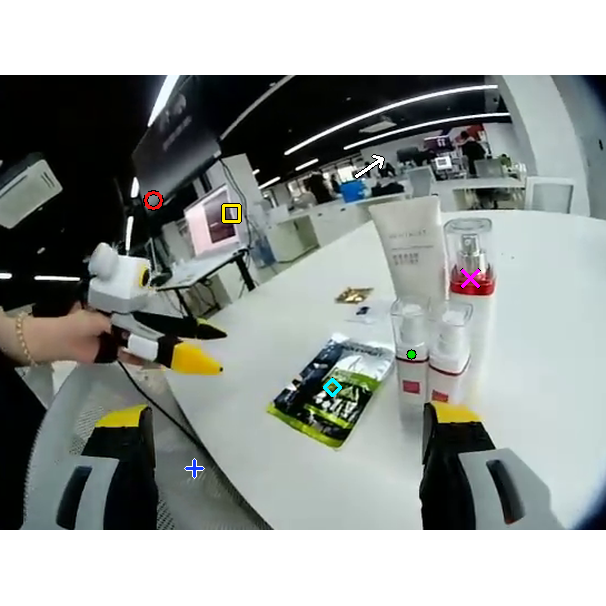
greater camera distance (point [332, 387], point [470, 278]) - point [332, 387]
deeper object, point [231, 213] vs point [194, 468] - point [231, 213]
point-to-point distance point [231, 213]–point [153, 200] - 43.1 cm
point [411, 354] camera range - 15.8 cm
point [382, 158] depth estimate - 457.3 cm
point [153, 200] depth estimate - 80.8 cm
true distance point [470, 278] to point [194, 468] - 34.2 cm
